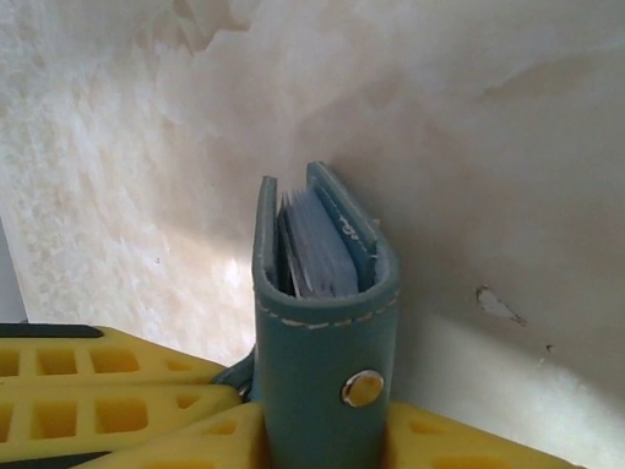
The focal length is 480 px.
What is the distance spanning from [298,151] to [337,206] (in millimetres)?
37

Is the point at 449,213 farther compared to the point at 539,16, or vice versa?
the point at 449,213

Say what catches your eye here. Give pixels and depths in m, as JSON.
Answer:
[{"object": "holder", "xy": [322, 349], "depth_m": 0.072}, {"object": "metal snap", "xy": [359, 388], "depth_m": 0.075}]

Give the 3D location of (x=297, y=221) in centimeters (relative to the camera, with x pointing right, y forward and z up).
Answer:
(-0.3, 11.1, 0.3)

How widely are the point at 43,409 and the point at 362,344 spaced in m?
0.066

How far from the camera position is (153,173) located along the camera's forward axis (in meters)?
0.220

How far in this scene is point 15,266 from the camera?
22.51 inches

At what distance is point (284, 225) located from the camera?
11.2cm

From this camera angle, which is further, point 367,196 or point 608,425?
point 367,196

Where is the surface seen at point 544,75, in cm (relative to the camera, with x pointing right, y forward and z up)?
(4.2, 8.6, 2.9)

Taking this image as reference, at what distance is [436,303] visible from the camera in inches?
4.58

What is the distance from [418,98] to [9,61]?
0.370m

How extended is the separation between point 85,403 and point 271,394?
0.142 ft

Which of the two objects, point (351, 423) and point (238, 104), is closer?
point (351, 423)

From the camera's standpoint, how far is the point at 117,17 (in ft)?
0.688

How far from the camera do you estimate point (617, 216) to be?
8.2 cm

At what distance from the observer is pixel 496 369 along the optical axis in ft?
0.353

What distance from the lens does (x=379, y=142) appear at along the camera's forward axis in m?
0.118
